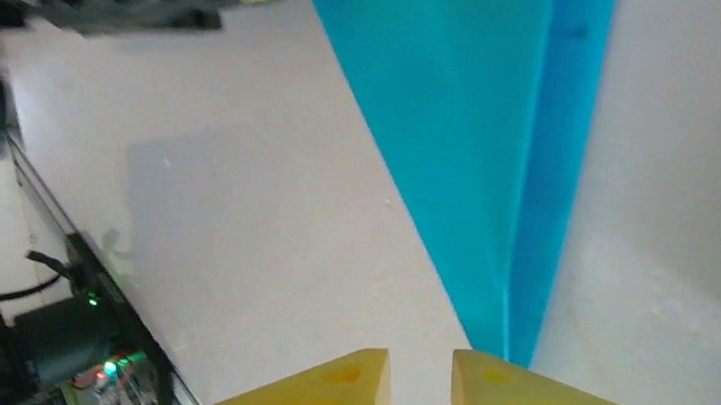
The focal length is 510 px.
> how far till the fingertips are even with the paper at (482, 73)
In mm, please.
55 mm or so.
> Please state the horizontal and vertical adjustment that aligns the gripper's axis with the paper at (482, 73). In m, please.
Shift 0.015 m to the right and 0.042 m up.
